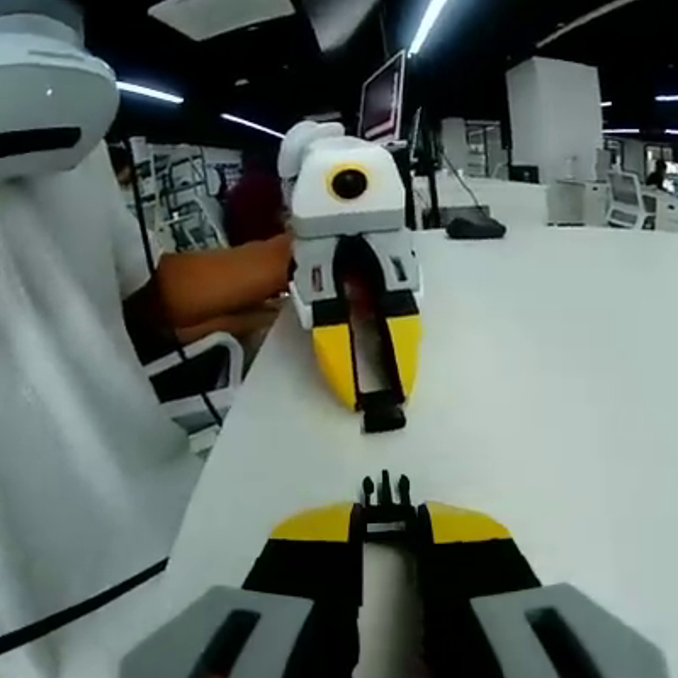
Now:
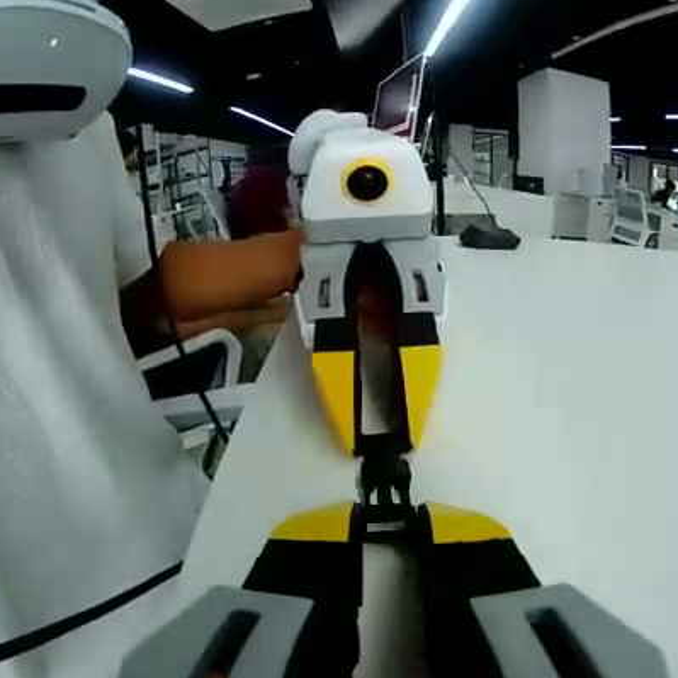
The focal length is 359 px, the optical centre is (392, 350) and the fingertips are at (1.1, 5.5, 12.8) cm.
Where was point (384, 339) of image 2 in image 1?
[371, 320]
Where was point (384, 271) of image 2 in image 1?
[367, 259]
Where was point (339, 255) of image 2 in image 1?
[326, 247]
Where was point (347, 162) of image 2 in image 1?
[331, 166]
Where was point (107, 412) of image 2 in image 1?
[118, 416]
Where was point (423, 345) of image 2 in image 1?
[406, 316]
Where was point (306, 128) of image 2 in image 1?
[293, 137]
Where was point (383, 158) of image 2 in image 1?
[361, 162]
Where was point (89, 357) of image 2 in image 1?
[98, 365]
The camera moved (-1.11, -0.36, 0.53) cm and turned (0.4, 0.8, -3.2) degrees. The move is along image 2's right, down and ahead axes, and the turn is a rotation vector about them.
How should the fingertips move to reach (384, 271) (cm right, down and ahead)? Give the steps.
In image 1: (367, 259)
Lens distortion: too large to triangulate
Estimated depth ≈ 22.1 cm
Right of the camera = (x − centre x) × depth ÷ focal length = (384 − 392) × 22.1 ÷ 359 = -0.5 cm
Down from the camera = (y − centre y) × depth ÷ focal length = (271 − 350) × 22.1 ÷ 359 = -4.9 cm
From the fingertips = (right, down, depth) − fingertips = (-0.5, -4.9, 22.1) − (1.1, 5.5, 12.8) = (-1.6, -10.4, 9.3) cm
Between the fingers? no
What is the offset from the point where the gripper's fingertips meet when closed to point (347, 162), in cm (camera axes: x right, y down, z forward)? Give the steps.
In image 1: (331, 166)
Lens distortion: too large to triangulate
Estimated depth ≈ 17.7 cm
Right of the camera ≈ -2.5 cm
Down from the camera ≈ -10.4 cm
From the fingertips = (right, down, depth) − fingertips = (-2.5, -10.4, 17.7) − (1.1, 5.5, 12.8) = (-3.6, -15.9, 4.9) cm
Between the fingers? no
